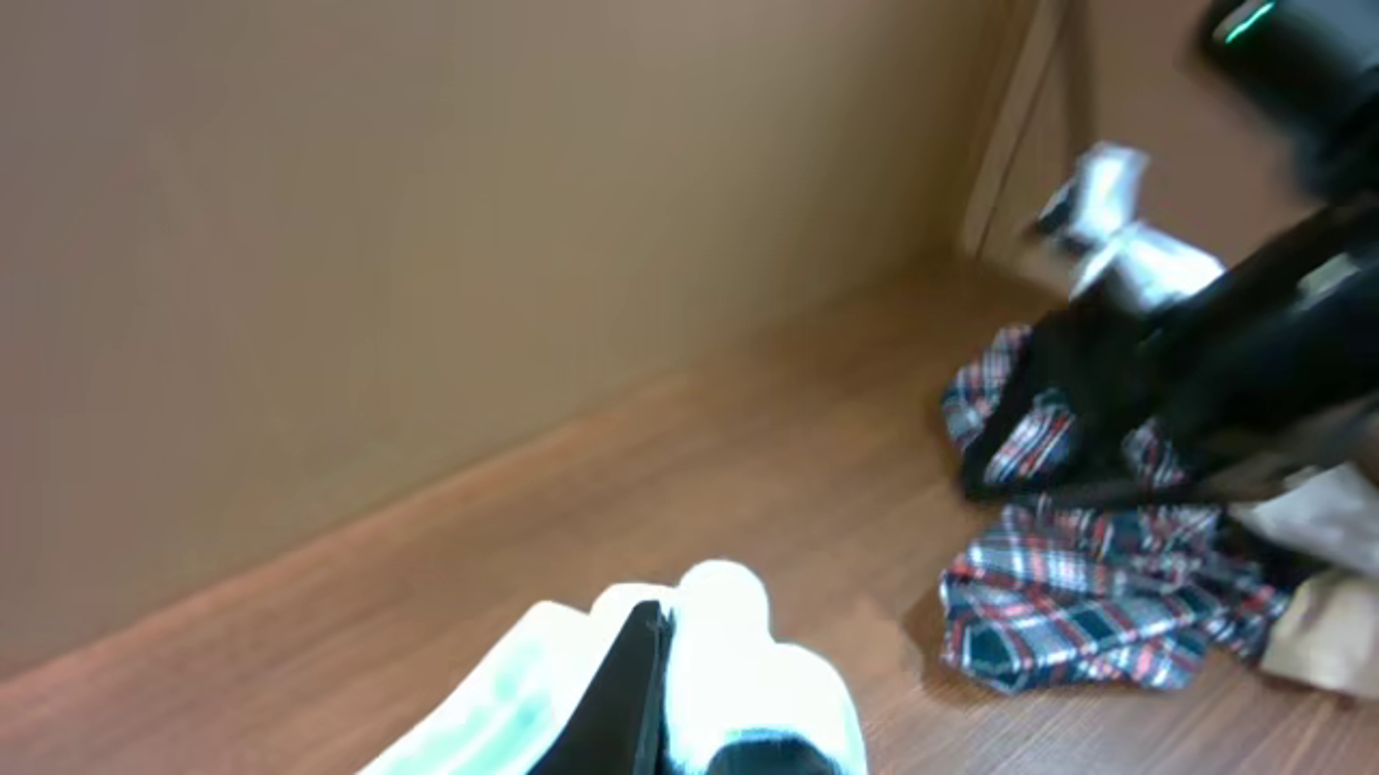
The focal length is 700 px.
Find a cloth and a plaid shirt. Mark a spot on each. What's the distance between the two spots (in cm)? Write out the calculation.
Cloth: at (1324, 638), depth ≈ 41.7 cm
Plaid shirt: at (1093, 595), depth ≈ 44.9 cm
Offset across the image ≈ 12.2 cm
Depth offset = 44.9 - 41.7 = 3.2 cm
Straight-line distance = √(offset across the image² + depth offset²) = √(12.2² + 3.2²) = 12.6 cm
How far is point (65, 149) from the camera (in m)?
0.324
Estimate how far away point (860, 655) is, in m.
0.448
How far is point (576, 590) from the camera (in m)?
0.492
